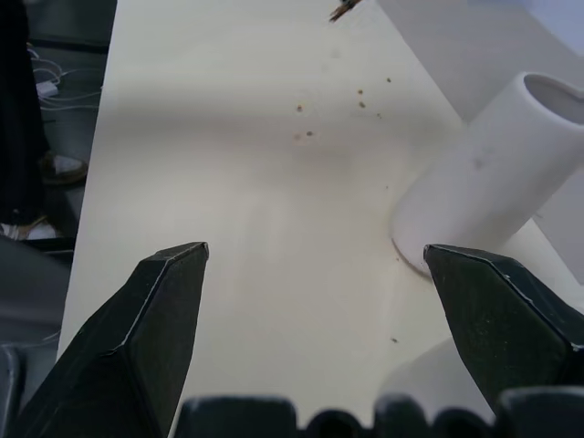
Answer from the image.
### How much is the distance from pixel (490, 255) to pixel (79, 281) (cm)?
Around 21.6 centimetres, point to point.

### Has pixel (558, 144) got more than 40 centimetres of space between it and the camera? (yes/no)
No.

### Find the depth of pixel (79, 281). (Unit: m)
Looks like 0.213 metres.

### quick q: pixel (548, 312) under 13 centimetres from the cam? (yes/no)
Yes.

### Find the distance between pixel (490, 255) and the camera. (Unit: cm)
Its depth is about 8.1 centimetres.

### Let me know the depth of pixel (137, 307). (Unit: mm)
It's about 63 millimetres away.

